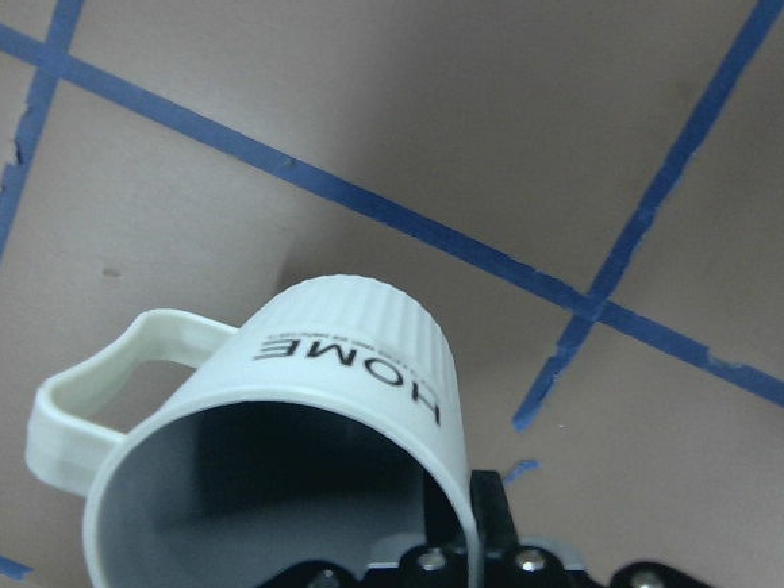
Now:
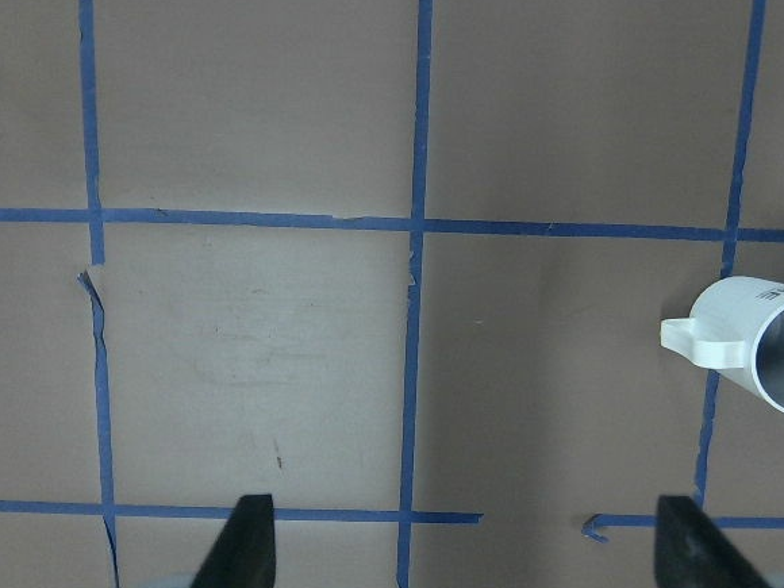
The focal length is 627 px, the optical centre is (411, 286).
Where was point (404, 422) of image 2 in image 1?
out of view
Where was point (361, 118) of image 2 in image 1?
out of view
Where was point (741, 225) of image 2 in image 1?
[615, 297]
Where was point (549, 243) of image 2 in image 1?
[273, 192]
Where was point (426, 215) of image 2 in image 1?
[68, 48]
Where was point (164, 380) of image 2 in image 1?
out of view
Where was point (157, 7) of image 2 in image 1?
out of view
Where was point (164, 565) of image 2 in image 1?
out of view
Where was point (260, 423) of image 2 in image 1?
out of view
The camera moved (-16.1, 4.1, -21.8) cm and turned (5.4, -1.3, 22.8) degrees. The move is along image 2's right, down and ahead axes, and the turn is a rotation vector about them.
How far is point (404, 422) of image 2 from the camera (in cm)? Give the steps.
Same point in image 1: out of view, so can't triangulate
Depth by eye ≈ 49.7 cm
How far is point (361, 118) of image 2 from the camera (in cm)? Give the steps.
Same point in image 1: out of view, so can't triangulate
Depth by eye ≈ 45.7 cm
